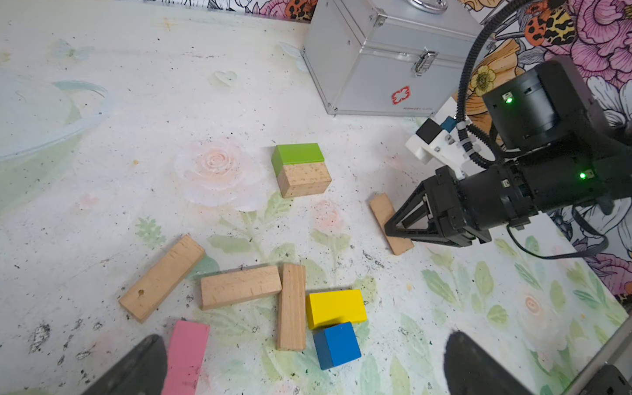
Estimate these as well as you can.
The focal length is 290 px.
range to the crosswise bar located at (292, 307)	11 in.
point (50, 246) camera range	10 in.
further back: point (425, 335) or point (22, 357)	Point (425, 335).
point (600, 274) depth	23 in.
Euclidean point (600, 274)–the crosswise bar located at (292, 307)	25 in.
farther one between point (474, 353) and point (74, 125)	Point (74, 125).
line length point (425, 335) to point (74, 125)	18 in.
point (50, 246) ↔ point (22, 357) distance	3 in.
